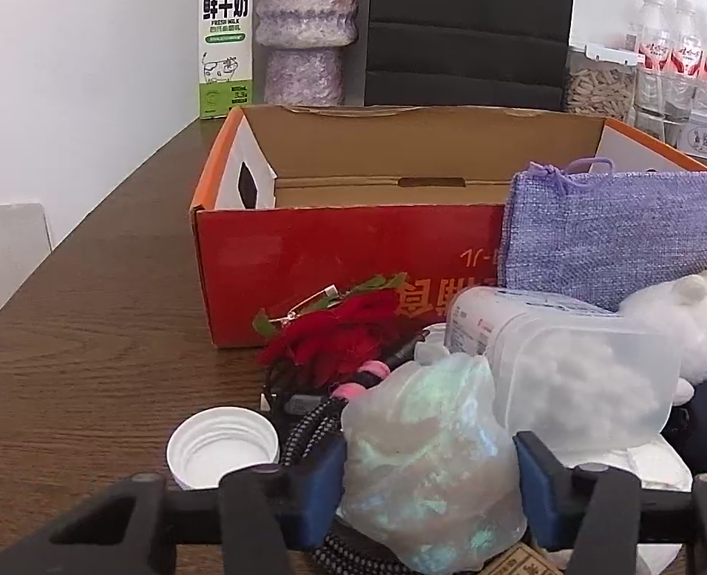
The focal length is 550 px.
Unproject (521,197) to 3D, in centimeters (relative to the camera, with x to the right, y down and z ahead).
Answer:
(6.8, -3.7, 21.8)

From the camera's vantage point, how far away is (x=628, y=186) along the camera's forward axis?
218 mm

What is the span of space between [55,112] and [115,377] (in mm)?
754

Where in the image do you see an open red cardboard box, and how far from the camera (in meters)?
(319, 250), 0.242 meters

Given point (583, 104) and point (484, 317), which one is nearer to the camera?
point (484, 317)

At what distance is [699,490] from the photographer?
7.9 centimetres

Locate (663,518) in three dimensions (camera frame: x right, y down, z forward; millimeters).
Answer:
(54, 41, 81)

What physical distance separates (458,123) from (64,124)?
0.69 meters

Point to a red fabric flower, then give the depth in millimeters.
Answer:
(341, 335), 219 millimeters

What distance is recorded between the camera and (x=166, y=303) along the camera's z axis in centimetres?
30.4

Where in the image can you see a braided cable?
(363, 561)

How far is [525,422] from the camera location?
0.16 meters

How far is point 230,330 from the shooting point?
26.1 centimetres

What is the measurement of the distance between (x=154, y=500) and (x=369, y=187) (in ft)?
1.29

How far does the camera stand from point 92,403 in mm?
230

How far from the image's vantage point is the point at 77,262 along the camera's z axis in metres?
0.35

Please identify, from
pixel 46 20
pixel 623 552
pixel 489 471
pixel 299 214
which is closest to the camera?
pixel 623 552

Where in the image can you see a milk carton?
(226, 32)

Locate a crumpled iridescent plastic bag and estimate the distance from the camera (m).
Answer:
(430, 465), 0.128 m

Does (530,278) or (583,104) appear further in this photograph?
(583,104)

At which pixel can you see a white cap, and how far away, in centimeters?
(222, 446), 19.2 centimeters

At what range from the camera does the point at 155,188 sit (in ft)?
1.53

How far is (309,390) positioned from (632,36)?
741 millimetres
